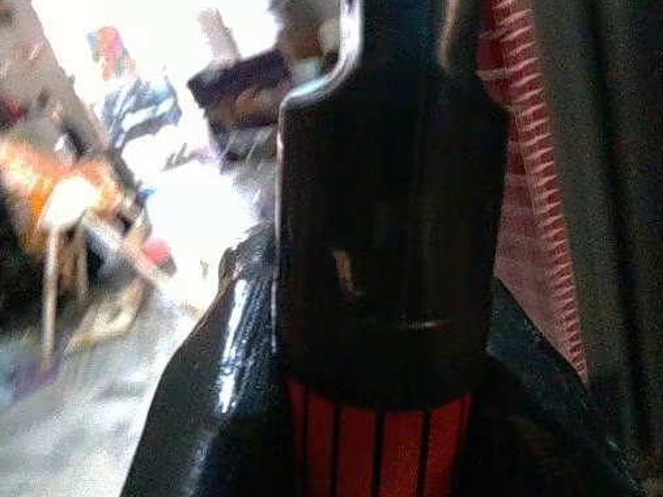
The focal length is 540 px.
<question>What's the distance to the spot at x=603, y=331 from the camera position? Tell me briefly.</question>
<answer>I'd estimate 854 mm.</answer>
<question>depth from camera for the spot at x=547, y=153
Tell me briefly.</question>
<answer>About 719 mm.</answer>
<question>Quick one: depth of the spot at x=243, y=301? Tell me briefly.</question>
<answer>Somewhere near 67 mm.</answer>
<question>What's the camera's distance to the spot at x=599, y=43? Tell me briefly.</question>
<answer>Depth: 699 mm.</answer>
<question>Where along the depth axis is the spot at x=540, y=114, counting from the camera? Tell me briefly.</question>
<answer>Approximately 699 mm.</answer>
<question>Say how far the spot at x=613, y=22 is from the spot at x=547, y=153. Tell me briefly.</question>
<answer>Approximately 186 mm.</answer>
